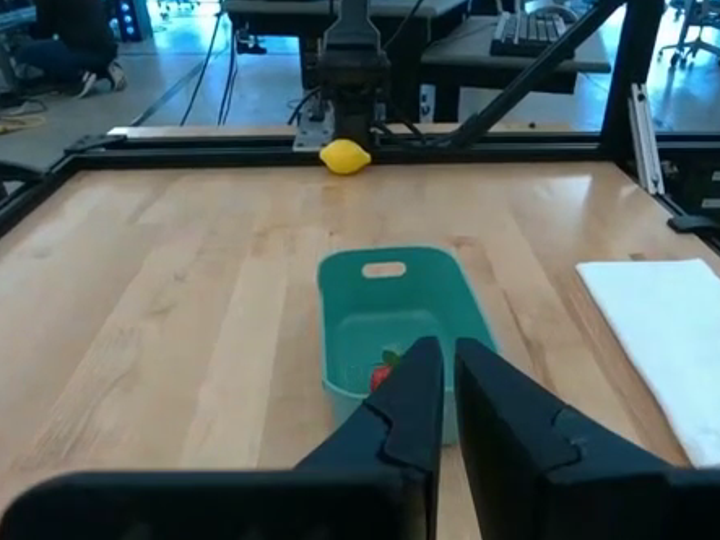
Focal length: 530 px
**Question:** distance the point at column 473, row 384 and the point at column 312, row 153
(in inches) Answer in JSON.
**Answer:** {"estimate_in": 24.9}

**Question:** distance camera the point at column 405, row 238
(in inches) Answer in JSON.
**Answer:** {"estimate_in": 20.6}

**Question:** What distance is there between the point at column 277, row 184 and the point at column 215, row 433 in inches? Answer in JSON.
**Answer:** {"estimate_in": 14.9}

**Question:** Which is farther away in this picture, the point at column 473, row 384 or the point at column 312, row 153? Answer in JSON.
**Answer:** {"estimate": "point at column 312, row 153"}

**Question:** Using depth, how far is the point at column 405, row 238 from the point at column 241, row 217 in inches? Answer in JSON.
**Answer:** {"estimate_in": 7.0}

